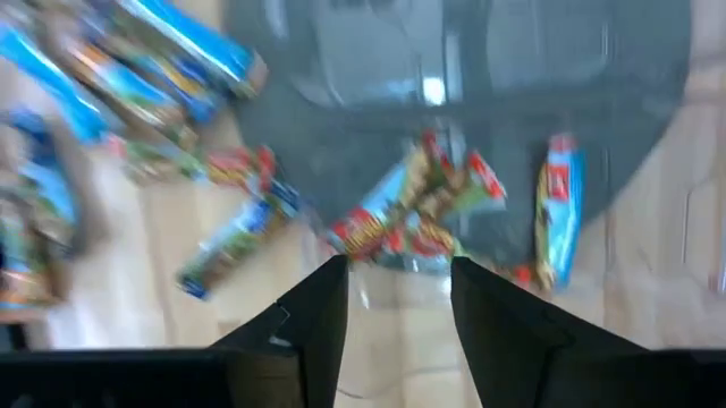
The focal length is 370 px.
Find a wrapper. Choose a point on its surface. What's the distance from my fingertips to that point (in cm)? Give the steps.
Where the fingertips would meet: pixel (400, 271), depth: about 11.0 cm
Wrapper: pixel (560, 175), depth: about 28.0 cm
Ahead = object depth - fingertip depth = 28.0 - 11.0 = 17.0 cm
Right of the fingertips: about 13.9 cm
Down from the fingertips: about -4.4 cm
Total distance = sqrt(ahead^2 + right^2 + down^2) = sqrt(17.0^2 + 13.9^2 + (-4.4)^2) = 22.4 cm
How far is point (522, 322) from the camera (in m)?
0.066
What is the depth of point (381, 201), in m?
0.278
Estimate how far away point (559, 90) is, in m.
0.298
